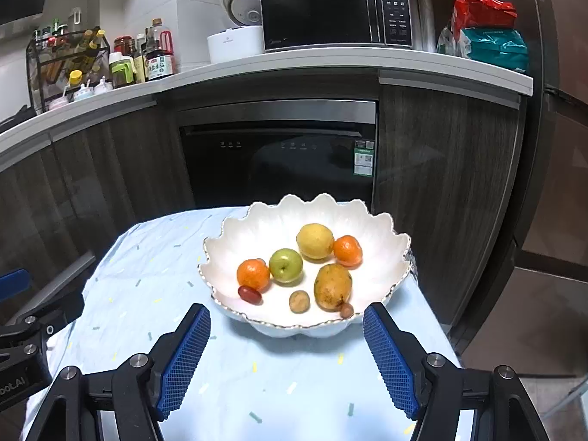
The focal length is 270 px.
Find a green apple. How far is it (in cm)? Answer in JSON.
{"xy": [286, 265], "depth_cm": 35.2}
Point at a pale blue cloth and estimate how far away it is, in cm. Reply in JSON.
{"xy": [309, 422], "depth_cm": 21.0}
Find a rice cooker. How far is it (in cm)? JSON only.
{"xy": [250, 33], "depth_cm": 70.1}
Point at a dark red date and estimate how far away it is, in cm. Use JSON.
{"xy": [247, 293], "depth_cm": 33.4}
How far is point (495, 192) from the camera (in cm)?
45.0
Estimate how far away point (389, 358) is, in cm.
8.3
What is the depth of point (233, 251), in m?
0.41
